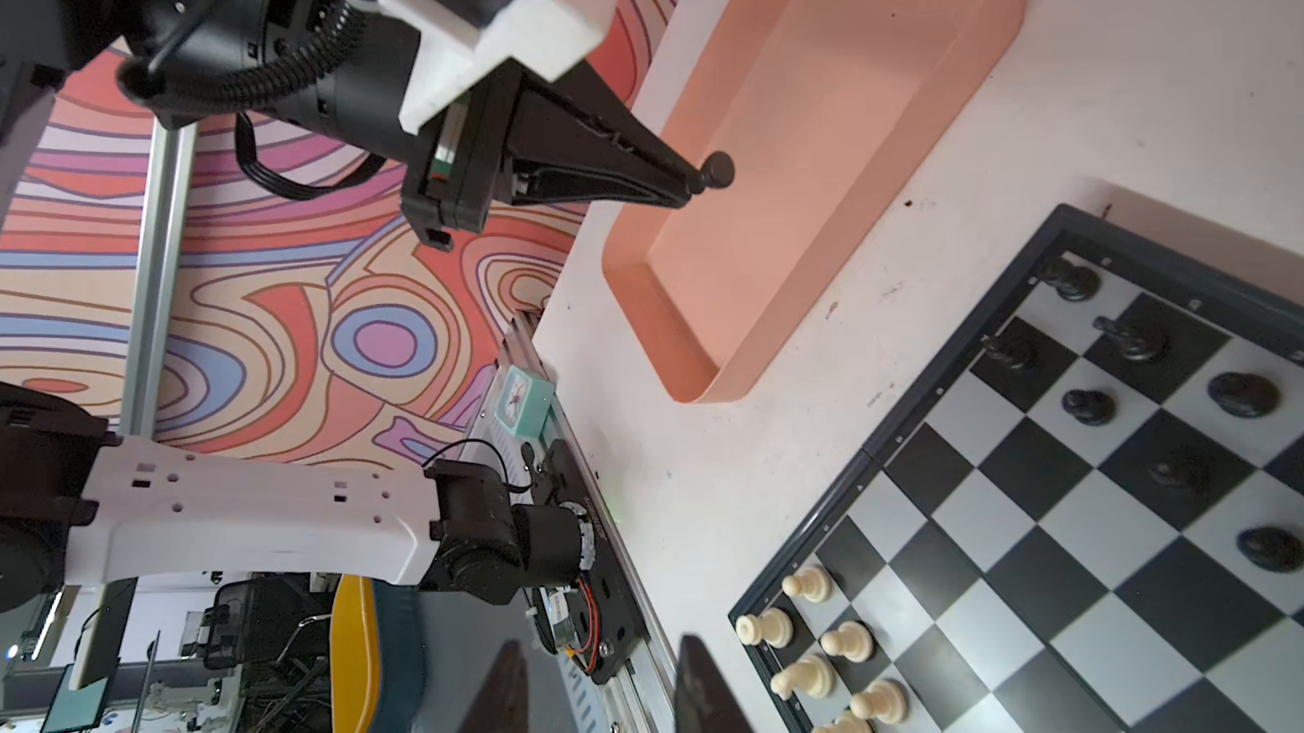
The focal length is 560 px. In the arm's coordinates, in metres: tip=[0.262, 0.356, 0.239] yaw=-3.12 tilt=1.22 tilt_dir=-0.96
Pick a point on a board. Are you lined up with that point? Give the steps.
Board: at (1162, 696)
Spot straight below the gripper: (1068, 639)
Error right in the image ≈ 0.021 m
Error up in the image ≈ -0.014 m
Image right, in the arm's axes = (cos(yaw), sin(yaw)) = (cos(-3.12), sin(-3.12)) = (-1.000, -0.022)
Image up, in the arm's axes = (-sin(yaw), cos(yaw)) = (0.022, -1.000)
Move = error right × image right + error up × image up = 0.021 × (-1.000, -0.022) + (-0.014) × (0.022, -1.000) = (-0.021, 0.014) m
Target = tip + move = (0.262, 0.356) + (-0.021, 0.014) = (0.241, 0.370) m
Distance to move = √((-0.021)² + 0.014²) = 0.025 m
Lined up (within 0.02 m)? 0.025 ≥ 0.02, so no
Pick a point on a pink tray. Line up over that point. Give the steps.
Pink tray: at (866, 28)
Spot straight below the gripper: (1068, 639)
Error right in the image ≈ -0.013 m
Error up in the image ≈ 0.310 m
Image right, in the arm's axes = (cos(yaw), sin(yaw)) = (cos(-3.12), sin(-3.12)) = (-1.000, -0.022)
Image up, in the arm's axes = (-sin(yaw), cos(yaw)) = (0.022, -1.000)
Move = error right × image right + error up × image up = -0.013 × (-1.000, -0.022) + 0.310 × (0.022, -1.000) = (0.020, -0.310) m
Target = tip + move = (0.262, 0.356) + (0.020, -0.310) = (0.282, 0.046) m
Distance to move = √(0.020² + (-0.310)²) = 0.311 m
Lined up already (within 0.02 m)? 0.311 ≥ 0.02, so no
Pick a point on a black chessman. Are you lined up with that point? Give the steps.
Black chessman: at (1072, 280)
Spot straight below the gripper: (1068, 639)
Error right in the image ≈ 0.038 m
Error up in the image ≈ 0.115 m
Image right, in the arm's axes = (cos(yaw), sin(yaw)) = (cos(-3.12), sin(-3.12)) = (-1.000, -0.022)
Image up, in the arm's axes = (-sin(yaw), cos(yaw)) = (0.022, -1.000)
Move = error right × image right + error up × image up = 0.038 × (-1.000, -0.022) + 0.115 × (0.022, -1.000) = (-0.035, -0.116) m
Target = tip + move = (0.262, 0.356) + (-0.035, -0.116) = (0.227, 0.240) m
Distance to move = √((-0.035)² + (-0.116)²) = 0.121 m
Lined up (within 0.02 m)? 0.121 ≥ 0.02, so no
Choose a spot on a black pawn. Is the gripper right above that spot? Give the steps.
Black pawn: at (1089, 406)
Spot straight below the gripper: (1068, 639)
Error right in the image ≈ 0.030 m
Error up in the image ≈ 0.071 m
Image right, in the arm's axes = (cos(yaw), sin(yaw)) = (cos(-3.12), sin(-3.12)) = (-1.000, -0.022)
Image up, in the arm's axes = (-sin(yaw), cos(yaw)) = (0.022, -1.000)
Move = error right × image right + error up × image up = 0.030 × (-1.000, -0.022) + 0.071 × (0.022, -1.000) = (-0.028, -0.072) m
Target = tip + move = (0.262, 0.356) + (-0.028, -0.072) = (0.234, 0.284) m
Distance to move = √((-0.028)² + (-0.072)²) = 0.077 m
Lined up (within 0.02 m)? 0.077 ≥ 0.02, so no
